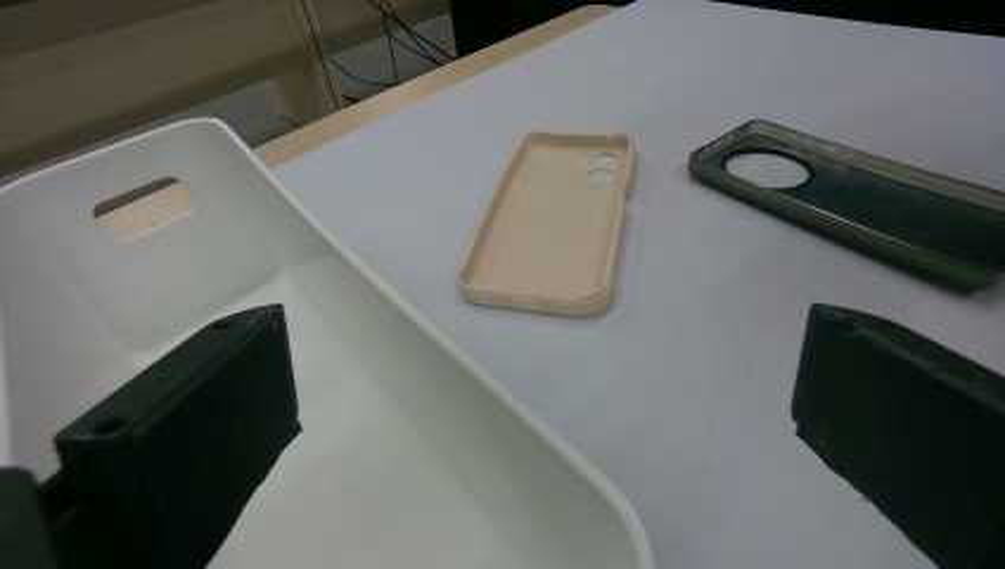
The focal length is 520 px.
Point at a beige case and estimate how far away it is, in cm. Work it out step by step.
Position in the image: (551, 219)
Edge pixels: (486, 209), (622, 231)
Size in the image = √((622 − 486)² + (231 − 209)²) = 138 px
Physical size ≈ 8.4 cm
Distance from the camera = focal length × physical size / size in the image = 520 × 8.4 / 138 = 31.7 cm
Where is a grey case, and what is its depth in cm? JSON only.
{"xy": [866, 202], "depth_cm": 29.7}
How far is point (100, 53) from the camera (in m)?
1.243
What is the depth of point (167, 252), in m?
0.261
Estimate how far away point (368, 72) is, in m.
2.227
